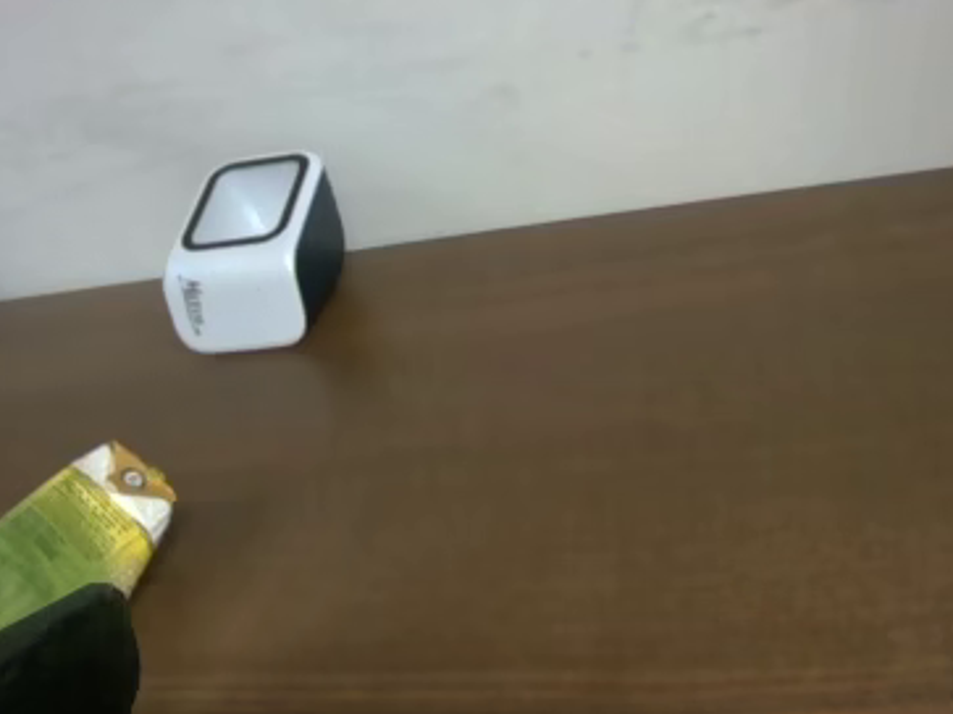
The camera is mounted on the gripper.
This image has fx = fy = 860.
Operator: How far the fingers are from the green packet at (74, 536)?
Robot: 31.4 cm.
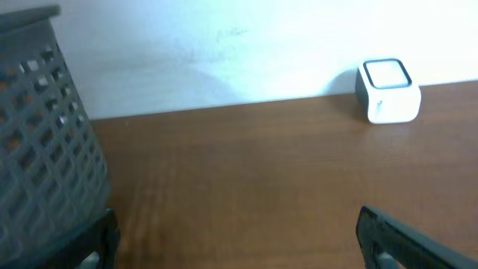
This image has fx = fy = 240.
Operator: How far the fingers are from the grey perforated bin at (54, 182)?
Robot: 27.1 cm.
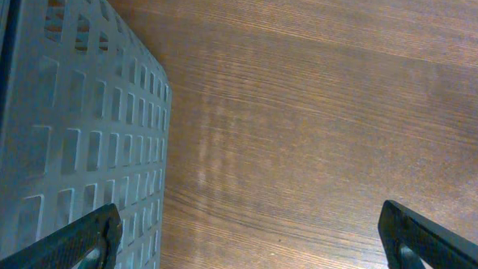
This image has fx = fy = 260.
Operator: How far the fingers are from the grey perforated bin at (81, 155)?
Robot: 13.0 cm.
